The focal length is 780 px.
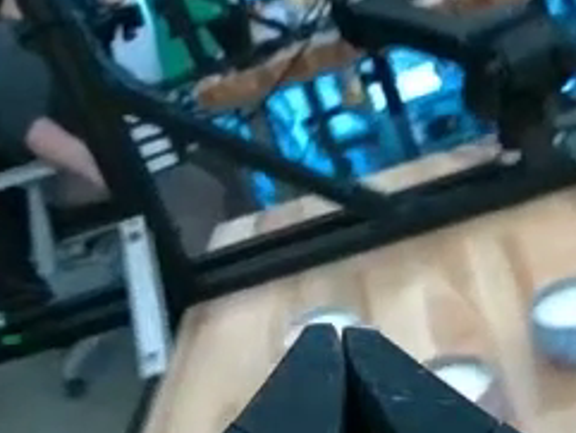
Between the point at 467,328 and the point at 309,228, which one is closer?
the point at 467,328

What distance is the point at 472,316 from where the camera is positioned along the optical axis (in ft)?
1.90

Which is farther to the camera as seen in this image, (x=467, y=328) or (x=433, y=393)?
(x=467, y=328)

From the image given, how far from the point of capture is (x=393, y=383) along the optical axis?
0.280 feet

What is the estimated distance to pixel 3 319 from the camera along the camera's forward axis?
32.97 inches

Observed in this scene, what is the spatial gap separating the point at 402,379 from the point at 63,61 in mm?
639

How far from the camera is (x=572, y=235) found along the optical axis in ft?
2.08

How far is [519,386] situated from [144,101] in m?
0.41

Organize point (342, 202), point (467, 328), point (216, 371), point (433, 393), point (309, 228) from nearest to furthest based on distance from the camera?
point (433, 393) < point (467, 328) < point (216, 371) < point (342, 202) < point (309, 228)

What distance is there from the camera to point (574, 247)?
61.3 centimetres

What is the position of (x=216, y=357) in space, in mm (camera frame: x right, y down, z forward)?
(-62, 122, 670)

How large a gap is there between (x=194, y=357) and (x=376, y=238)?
20.5 cm

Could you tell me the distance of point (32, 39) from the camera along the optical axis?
663 millimetres

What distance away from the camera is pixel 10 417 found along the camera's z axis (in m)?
2.53

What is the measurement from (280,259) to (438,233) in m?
0.15

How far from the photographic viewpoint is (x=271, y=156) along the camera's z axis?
28.61 inches

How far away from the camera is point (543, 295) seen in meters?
0.51

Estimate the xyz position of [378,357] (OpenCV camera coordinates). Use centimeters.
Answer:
(1.1, 1.7, 9.4)

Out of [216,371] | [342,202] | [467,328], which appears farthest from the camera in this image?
[342,202]

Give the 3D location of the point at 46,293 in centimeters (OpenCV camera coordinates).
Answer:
(-26.6, 8.5, 85.2)

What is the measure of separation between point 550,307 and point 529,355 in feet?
0.13

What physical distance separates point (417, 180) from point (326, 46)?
3.164 feet

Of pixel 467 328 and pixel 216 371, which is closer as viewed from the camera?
pixel 467 328
